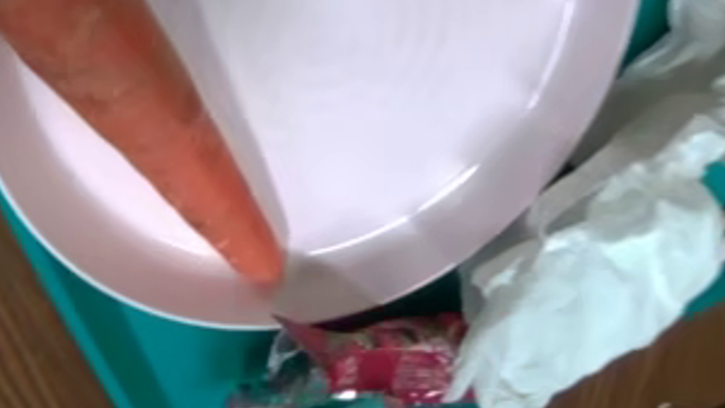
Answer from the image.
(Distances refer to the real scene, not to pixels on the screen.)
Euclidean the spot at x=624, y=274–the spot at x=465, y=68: 3.5 in
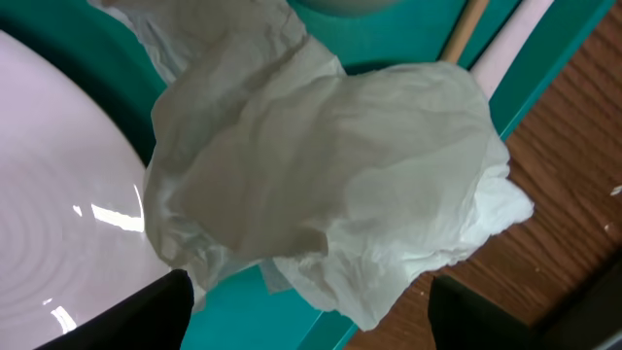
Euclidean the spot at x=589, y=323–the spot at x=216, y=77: 11.1 in
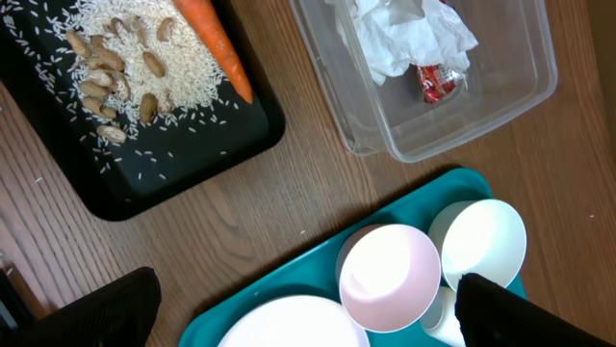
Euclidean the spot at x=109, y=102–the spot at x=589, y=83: 23.7 in
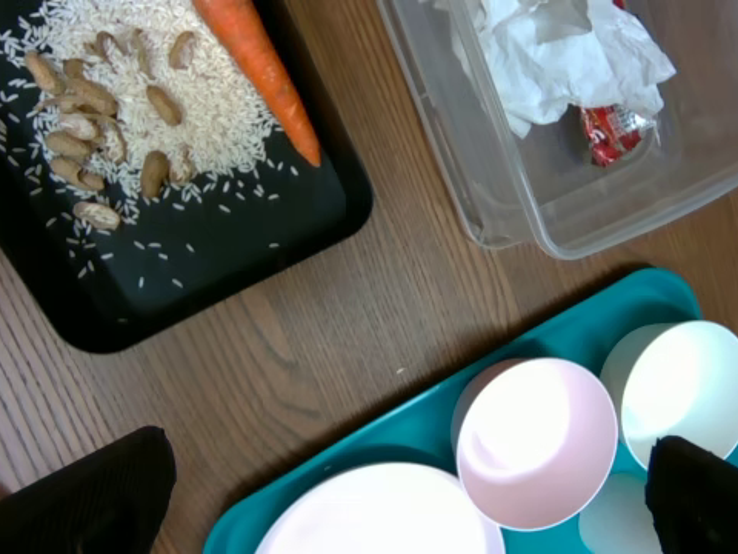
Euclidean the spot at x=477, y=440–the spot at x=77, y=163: 12.2 in
